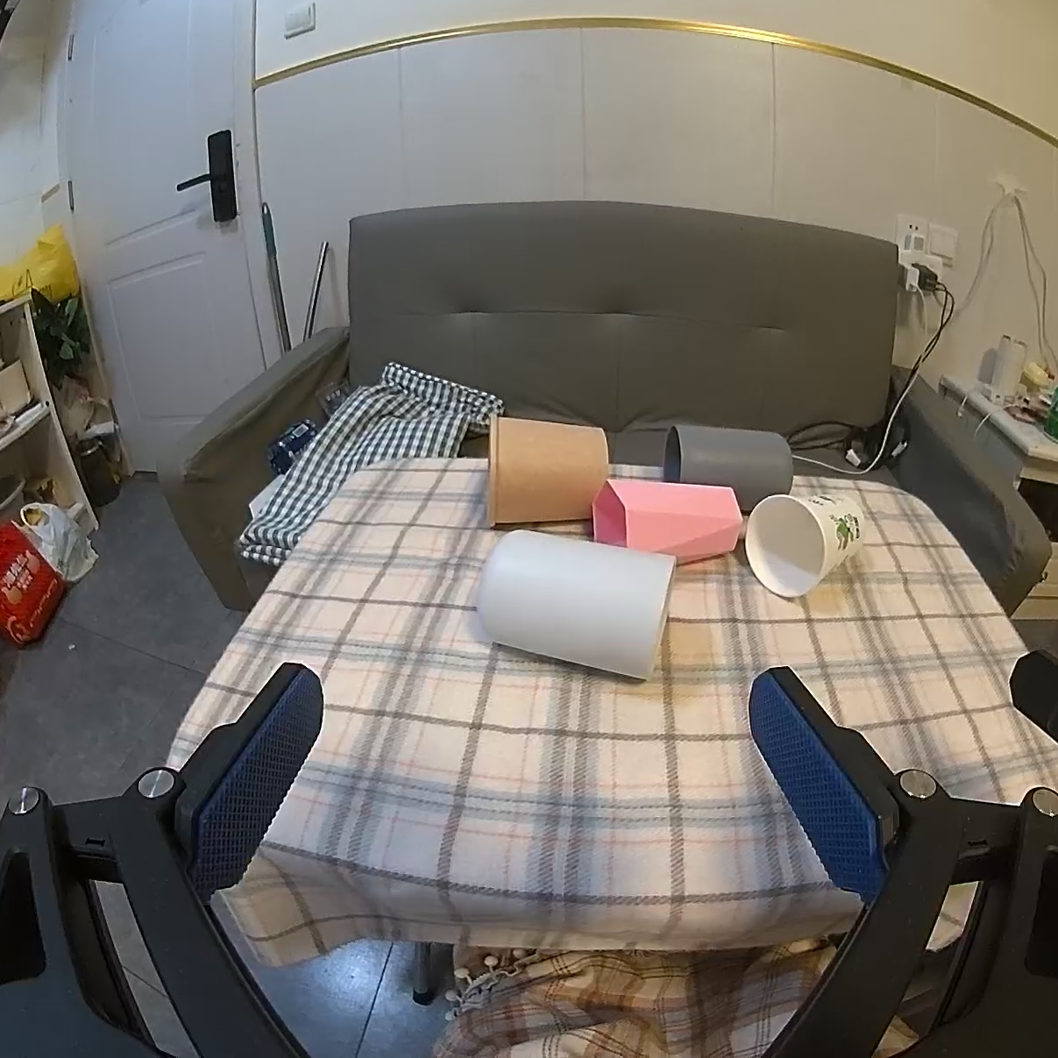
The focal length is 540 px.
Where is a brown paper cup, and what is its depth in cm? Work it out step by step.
Location: (546, 470)
Edge pixels: (489, 471), (607, 476)
Apparent size = √((607 - 489)² + (476 - 471)²) = 118 px
Real size ≈ 8.7 cm
Distance = focal length · real size / apparent size = 540 · 8.7 / 118 = 39.8 cm
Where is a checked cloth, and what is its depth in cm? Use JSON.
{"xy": [478, 791], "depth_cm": 24.1}
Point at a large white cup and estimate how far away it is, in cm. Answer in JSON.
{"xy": [799, 537], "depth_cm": 34.0}
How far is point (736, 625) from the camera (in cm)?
33.6
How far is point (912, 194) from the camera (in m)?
0.795
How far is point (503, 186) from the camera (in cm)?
98.4
